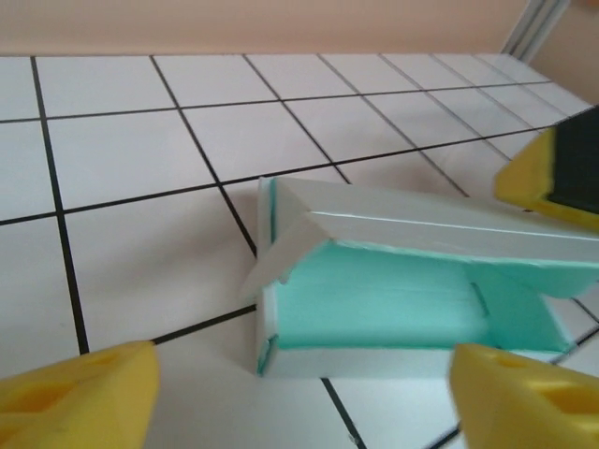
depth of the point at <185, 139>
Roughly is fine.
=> Close to 29 centimeters.
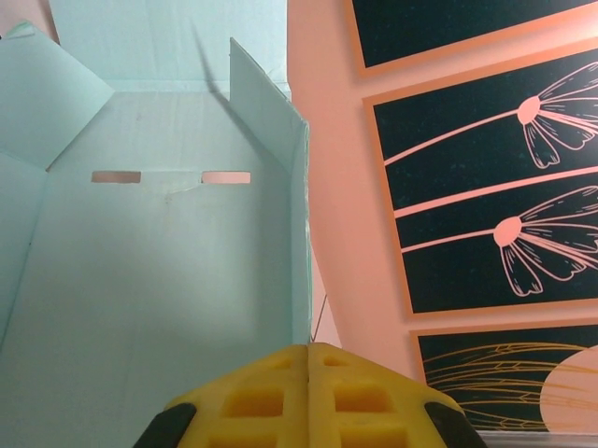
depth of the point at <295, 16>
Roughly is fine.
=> Close to 42 centimeters.
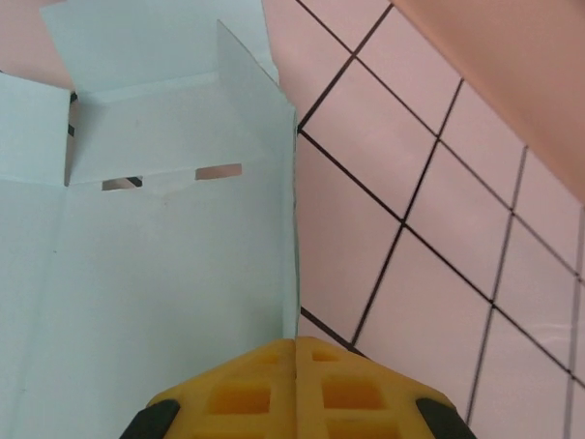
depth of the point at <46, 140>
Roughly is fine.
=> Close to 16 centimeters.
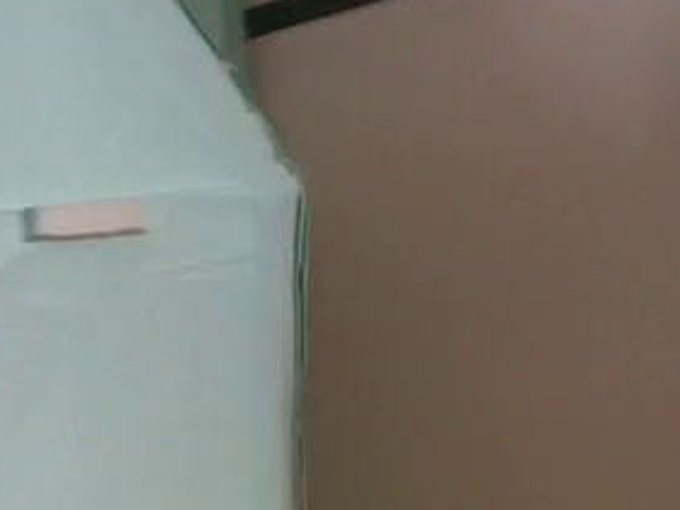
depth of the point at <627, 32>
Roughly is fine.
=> Close to 11 centimeters.
